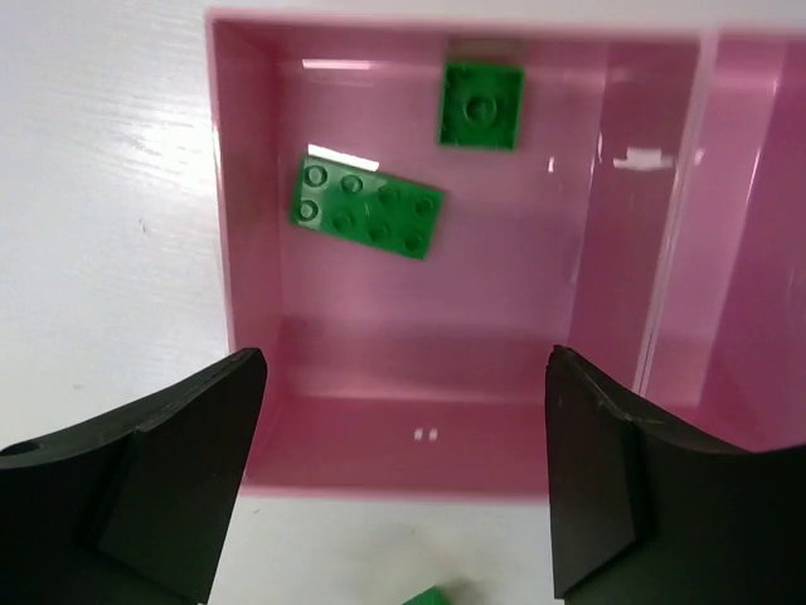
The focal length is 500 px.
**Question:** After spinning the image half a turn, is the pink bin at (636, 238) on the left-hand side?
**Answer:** Yes.

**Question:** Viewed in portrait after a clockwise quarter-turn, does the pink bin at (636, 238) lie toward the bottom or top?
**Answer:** Bottom.

